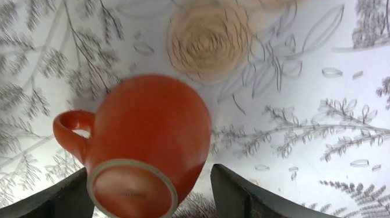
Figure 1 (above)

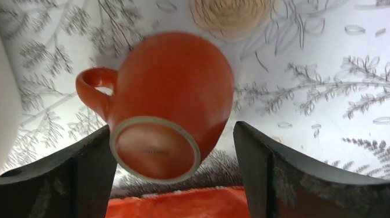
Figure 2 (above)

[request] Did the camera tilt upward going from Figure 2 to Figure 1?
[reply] yes
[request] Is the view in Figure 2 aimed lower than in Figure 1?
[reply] yes
